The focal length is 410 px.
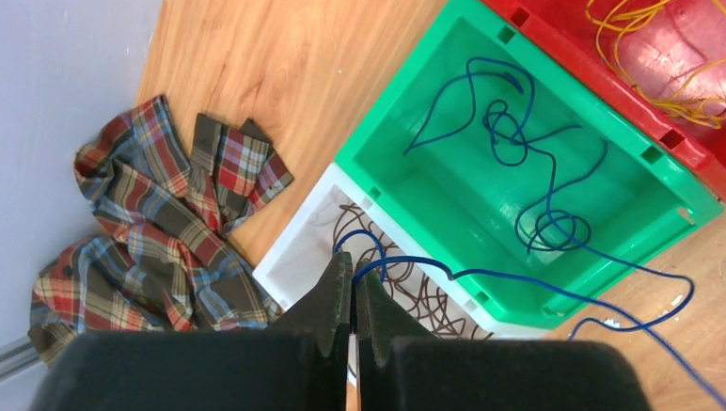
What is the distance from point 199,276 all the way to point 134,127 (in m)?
0.179

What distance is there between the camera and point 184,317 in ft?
1.429

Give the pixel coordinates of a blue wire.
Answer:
(477, 273)

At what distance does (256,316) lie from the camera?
1.338 feet

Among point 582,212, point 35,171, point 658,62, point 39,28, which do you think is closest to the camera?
point 658,62

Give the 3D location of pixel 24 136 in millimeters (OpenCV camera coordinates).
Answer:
(-315, -64, 369)

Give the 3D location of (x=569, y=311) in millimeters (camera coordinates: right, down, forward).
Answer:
(130, 67, 255)

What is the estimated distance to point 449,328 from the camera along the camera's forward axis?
0.333m

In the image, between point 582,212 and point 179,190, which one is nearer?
point 582,212

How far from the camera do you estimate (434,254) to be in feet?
0.796

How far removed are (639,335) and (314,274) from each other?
0.237m

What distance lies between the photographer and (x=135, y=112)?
43.2 cm

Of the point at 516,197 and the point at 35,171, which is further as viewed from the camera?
the point at 35,171

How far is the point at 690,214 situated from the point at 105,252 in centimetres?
54.5

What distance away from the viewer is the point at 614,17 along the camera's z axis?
0.236 meters

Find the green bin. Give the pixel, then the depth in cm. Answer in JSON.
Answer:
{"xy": [392, 124], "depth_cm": 25.0}

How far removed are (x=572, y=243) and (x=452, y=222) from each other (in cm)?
8.6

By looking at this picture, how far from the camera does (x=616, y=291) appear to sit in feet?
0.917

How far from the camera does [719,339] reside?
0.260 meters
